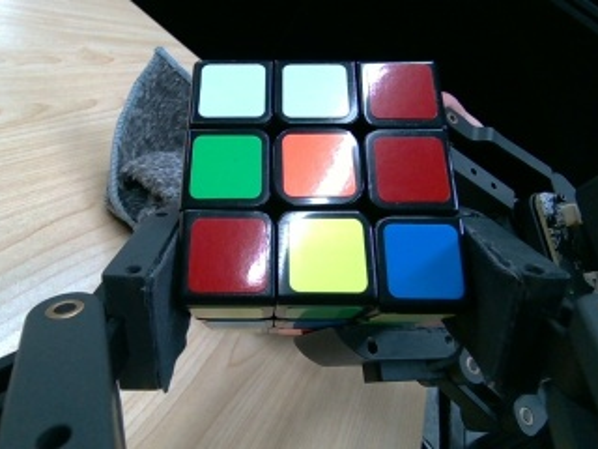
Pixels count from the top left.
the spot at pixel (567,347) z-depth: 0.07 metres.
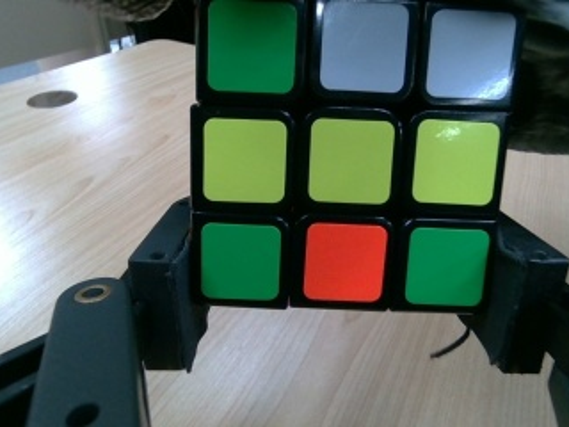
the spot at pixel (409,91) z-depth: 0.07 metres.
